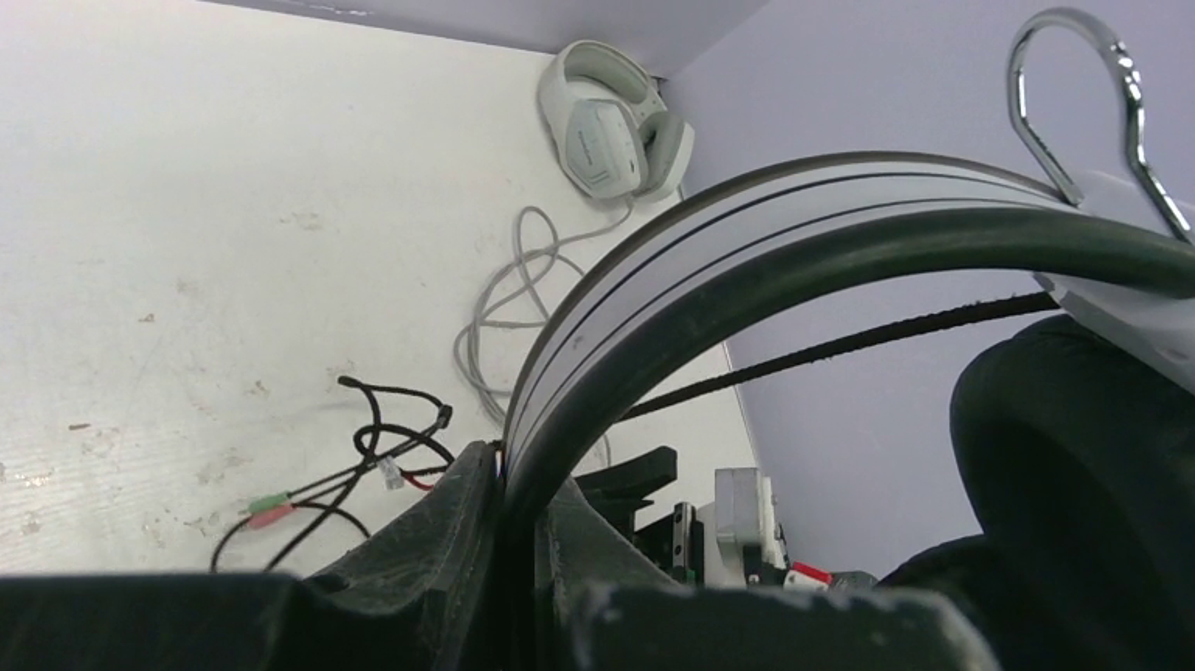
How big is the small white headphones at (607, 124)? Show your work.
True size ~ 19.8 cm
Edge pixels: (555, 57), (664, 196)
Size in pixels = sqrt((664 - 555)**2 + (196 - 57)**2) = 177 px
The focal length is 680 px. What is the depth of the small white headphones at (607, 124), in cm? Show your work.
Distance from the camera = focal length * true size / size in pixels = 680 * 19.8 / 177 = 76.1 cm
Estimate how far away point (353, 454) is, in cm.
57.9
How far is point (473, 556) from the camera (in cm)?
8.6
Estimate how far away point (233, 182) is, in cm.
56.7
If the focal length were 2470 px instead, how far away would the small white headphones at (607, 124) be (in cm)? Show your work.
Distance from the camera = focal length * true size / size in pixels = 2470 * 19.8 / 177 = 276.3 cm
